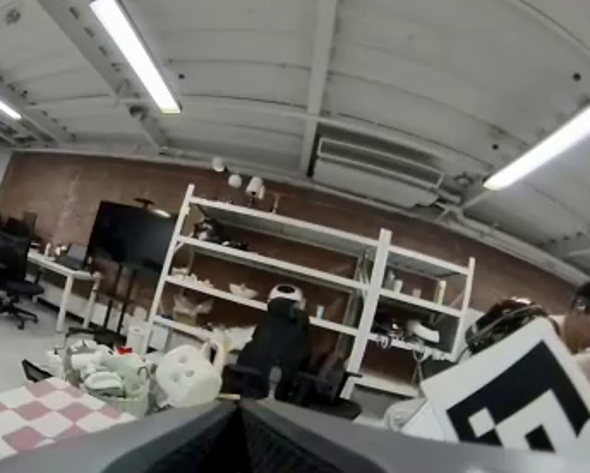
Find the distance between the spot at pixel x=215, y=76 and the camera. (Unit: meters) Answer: 2.152 meters
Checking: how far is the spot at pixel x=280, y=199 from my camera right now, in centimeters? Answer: 320.3 centimeters
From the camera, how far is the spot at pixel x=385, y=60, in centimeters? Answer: 176.6 centimeters
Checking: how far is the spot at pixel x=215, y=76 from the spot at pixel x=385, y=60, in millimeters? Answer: 1410 millimeters
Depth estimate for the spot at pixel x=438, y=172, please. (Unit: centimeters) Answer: 253.6 centimeters
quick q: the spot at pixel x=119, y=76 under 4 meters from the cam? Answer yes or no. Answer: Yes
